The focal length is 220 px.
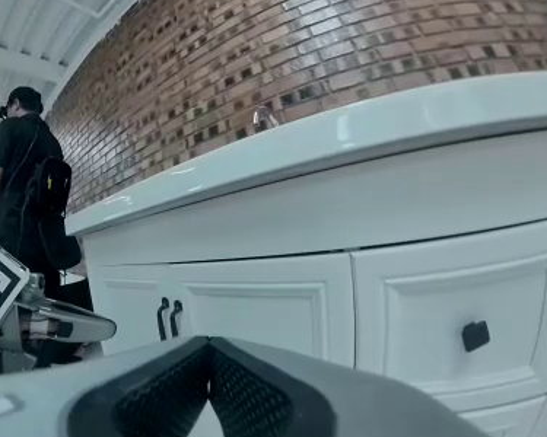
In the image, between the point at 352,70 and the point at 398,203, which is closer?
the point at 398,203

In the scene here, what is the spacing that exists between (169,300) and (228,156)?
0.902 feet

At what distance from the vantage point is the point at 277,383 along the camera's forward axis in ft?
0.205

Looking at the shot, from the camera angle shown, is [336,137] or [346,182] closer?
[336,137]

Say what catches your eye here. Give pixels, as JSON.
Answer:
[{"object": "drawer knob", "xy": [474, 335]}]

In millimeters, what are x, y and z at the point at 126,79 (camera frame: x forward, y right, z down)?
(1042, -852, -898)

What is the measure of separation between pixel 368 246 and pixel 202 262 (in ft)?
0.753

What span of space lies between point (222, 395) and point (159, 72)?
1341mm

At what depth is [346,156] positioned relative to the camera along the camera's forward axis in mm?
227

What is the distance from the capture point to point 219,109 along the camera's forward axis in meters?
0.839

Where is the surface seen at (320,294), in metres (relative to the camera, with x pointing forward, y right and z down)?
(0.264, 0.058, 0.091)

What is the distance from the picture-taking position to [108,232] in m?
0.404

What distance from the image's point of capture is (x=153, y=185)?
0.298 m

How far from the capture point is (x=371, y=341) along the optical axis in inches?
9.55

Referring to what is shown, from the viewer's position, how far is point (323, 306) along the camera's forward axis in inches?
10.36

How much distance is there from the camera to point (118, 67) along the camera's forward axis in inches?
42.29

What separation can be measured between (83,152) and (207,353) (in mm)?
1845

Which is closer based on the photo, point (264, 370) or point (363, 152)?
point (264, 370)
